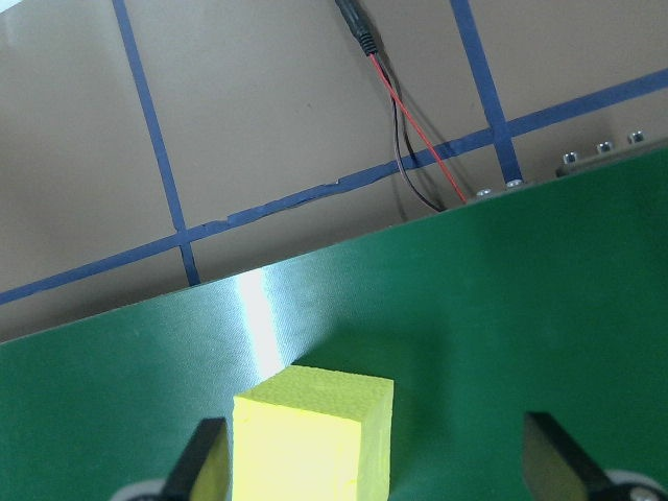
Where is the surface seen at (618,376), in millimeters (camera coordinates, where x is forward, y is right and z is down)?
(216, 126, 57)

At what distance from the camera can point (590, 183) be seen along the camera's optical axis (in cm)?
21.4

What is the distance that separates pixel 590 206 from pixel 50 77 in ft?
1.36

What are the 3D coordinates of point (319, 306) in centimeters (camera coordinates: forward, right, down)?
(25.8, -1.0, 3.0)

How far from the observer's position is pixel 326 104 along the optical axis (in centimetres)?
32.4

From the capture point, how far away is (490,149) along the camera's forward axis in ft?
0.96

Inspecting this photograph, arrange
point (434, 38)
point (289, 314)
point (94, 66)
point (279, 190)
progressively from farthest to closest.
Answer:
point (94, 66) → point (279, 190) → point (434, 38) → point (289, 314)

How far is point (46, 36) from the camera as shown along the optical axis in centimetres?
39.7

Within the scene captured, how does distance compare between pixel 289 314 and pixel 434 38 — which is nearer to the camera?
pixel 289 314

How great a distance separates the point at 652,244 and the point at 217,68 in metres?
0.29

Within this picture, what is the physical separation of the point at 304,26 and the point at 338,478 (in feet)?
0.91

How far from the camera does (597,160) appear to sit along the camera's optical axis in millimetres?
239

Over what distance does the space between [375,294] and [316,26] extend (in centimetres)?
19.1

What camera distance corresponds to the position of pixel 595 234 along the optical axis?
0.21 meters

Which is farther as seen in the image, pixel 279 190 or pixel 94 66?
pixel 94 66

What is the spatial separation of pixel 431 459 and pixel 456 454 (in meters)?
0.01

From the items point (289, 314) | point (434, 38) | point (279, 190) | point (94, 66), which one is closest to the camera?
point (289, 314)

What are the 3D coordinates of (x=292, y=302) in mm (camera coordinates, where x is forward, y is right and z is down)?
(262, -25, 28)

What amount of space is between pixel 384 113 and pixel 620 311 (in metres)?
0.18

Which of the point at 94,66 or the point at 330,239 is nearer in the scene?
the point at 330,239

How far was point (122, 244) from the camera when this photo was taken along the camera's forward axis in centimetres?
38.3

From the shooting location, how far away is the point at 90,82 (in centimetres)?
38.5

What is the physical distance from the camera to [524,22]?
28.3 cm
